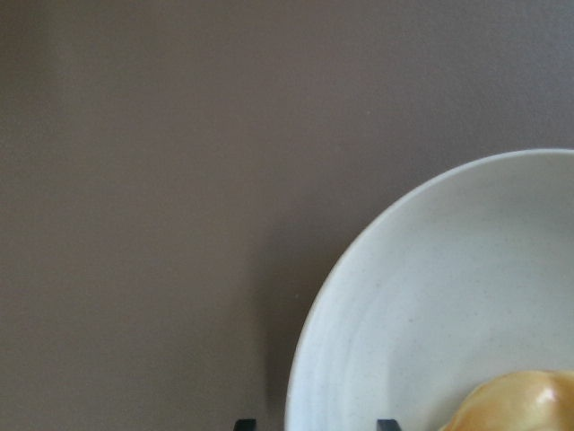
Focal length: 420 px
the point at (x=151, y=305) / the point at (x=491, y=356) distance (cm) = 14.5
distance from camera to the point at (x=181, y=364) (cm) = 17.3
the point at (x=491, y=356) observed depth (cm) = 17.6
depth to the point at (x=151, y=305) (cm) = 17.4
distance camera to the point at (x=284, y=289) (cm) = 17.7
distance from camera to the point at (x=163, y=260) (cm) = 17.6
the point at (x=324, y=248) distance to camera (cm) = 17.9
